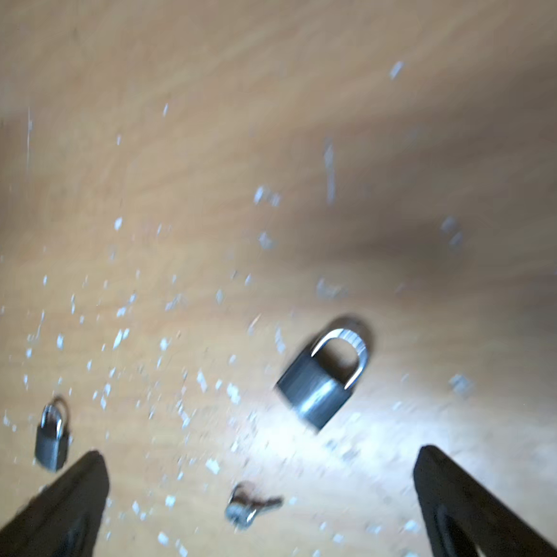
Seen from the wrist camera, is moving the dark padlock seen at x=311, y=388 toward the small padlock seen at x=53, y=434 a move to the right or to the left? left
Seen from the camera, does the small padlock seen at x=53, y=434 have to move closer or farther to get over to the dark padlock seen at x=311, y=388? closer
